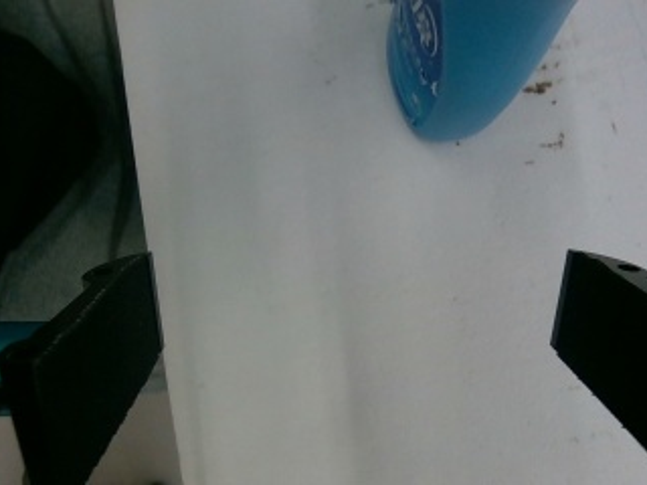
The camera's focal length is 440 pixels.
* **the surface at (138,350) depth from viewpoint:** 8.9 cm.
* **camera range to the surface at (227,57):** 26.1 cm.
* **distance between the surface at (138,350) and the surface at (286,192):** 17.3 cm.
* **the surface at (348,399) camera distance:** 24.3 cm.
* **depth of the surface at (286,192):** 25.3 cm.
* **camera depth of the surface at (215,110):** 25.8 cm.
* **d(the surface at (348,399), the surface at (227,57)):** 21.1 cm.
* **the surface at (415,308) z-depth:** 24.6 cm.
